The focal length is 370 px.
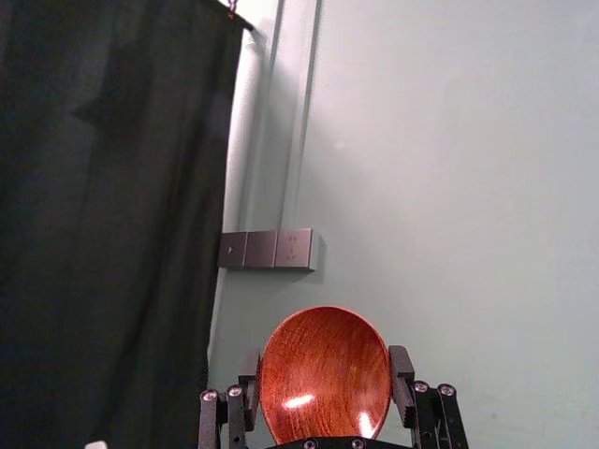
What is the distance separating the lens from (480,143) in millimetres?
696

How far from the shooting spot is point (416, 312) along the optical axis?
67.7cm

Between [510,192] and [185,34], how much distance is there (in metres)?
0.854

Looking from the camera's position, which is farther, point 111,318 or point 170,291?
point 170,291

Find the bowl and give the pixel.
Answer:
(323, 375)

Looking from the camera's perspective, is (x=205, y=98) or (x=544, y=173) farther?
(x=205, y=98)

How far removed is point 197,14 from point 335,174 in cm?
58.5

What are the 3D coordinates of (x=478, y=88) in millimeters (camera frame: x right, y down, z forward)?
(357, -273, 727)

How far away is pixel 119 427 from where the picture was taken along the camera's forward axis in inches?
30.09

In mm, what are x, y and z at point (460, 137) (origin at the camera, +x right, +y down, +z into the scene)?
(318, -172, 720)

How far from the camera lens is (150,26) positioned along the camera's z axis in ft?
2.897

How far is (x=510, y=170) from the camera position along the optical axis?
2.157 ft

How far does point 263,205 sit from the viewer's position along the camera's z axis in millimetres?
930

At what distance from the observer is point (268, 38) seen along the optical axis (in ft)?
3.511

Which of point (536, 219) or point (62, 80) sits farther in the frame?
point (62, 80)

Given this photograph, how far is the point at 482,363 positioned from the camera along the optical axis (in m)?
0.602

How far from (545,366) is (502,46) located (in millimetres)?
596

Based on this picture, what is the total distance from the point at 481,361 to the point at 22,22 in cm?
102.3
